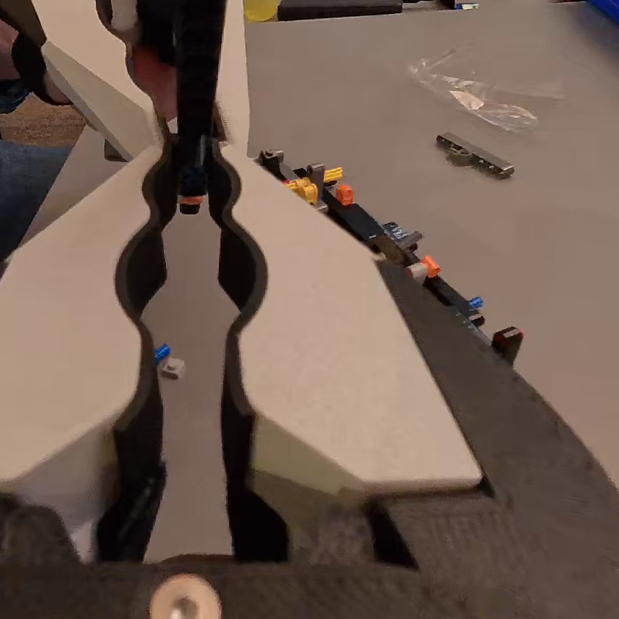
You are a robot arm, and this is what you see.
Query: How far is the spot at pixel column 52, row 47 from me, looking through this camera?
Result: 158 millimetres
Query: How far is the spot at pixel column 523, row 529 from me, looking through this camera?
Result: 70 millimetres
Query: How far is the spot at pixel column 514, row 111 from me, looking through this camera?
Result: 440 millimetres
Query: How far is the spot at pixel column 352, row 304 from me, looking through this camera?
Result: 91 millimetres
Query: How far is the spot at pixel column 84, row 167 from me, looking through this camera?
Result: 393 millimetres
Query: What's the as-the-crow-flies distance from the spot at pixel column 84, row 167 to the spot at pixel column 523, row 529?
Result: 391 millimetres
